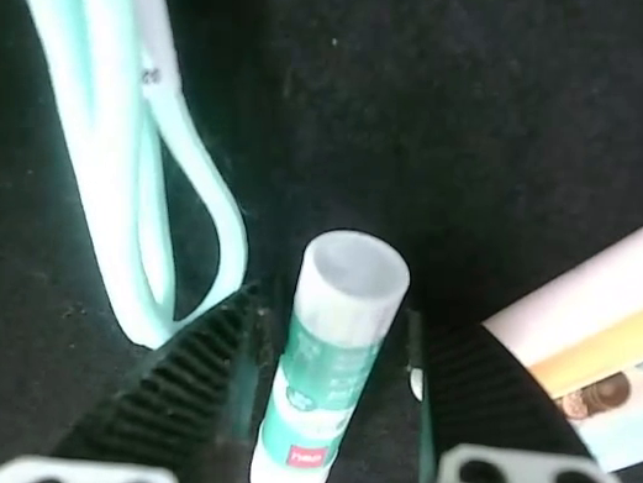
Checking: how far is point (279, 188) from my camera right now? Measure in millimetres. Around 110 mm
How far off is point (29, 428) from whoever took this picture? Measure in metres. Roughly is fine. Around 0.17 m
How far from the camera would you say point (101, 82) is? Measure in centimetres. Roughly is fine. Around 9 cm
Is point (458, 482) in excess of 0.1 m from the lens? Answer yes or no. No
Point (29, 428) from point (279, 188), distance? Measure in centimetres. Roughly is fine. Around 12 cm
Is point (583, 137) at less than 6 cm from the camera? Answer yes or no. No
